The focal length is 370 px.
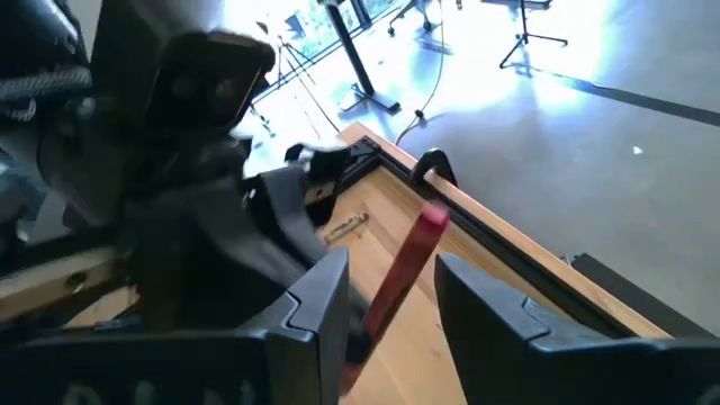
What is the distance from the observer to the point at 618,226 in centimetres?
130.5

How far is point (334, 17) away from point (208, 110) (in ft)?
7.945

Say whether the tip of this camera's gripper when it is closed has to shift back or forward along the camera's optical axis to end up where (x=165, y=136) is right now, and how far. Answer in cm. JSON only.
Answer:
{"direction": "forward", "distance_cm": 3.0}

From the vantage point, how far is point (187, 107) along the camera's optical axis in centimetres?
13.7

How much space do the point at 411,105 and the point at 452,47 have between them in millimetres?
714

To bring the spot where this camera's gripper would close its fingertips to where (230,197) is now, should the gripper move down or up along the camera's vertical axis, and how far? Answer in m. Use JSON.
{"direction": "up", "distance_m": 0.020}

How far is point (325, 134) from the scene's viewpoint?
2.532m

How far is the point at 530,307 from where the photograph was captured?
7.1cm

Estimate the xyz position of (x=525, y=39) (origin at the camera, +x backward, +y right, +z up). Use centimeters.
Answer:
(-240.1, 105.1, 107.5)

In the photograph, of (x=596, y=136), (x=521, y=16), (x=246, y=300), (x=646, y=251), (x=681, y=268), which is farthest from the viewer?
(x=521, y=16)

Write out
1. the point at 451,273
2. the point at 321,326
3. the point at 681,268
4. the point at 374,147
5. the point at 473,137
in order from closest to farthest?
the point at 321,326, the point at 451,273, the point at 374,147, the point at 681,268, the point at 473,137

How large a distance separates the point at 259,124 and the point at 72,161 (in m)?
3.161

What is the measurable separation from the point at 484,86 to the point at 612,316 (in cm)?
214.0

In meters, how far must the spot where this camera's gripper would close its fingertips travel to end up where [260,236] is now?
0.054

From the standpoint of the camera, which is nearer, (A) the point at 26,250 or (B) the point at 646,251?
(A) the point at 26,250

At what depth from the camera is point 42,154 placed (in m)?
0.147

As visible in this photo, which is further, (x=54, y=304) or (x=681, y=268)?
(x=681, y=268)

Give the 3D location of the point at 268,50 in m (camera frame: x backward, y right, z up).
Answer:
(-0.144, -0.039, 0.060)

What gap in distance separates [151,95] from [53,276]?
0.063 meters

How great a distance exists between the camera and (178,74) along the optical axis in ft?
0.410

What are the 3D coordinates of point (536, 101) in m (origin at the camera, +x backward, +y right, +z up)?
(-1.949, 0.906, 0.540)

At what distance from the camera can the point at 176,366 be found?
3.6 cm

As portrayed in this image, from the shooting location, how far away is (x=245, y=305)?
0.410 ft

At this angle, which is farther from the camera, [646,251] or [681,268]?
[646,251]

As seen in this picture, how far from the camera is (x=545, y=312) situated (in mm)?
70

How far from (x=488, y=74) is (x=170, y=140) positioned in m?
2.461

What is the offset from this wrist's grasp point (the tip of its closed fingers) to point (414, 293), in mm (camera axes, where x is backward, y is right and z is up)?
(-347, 49, -94)
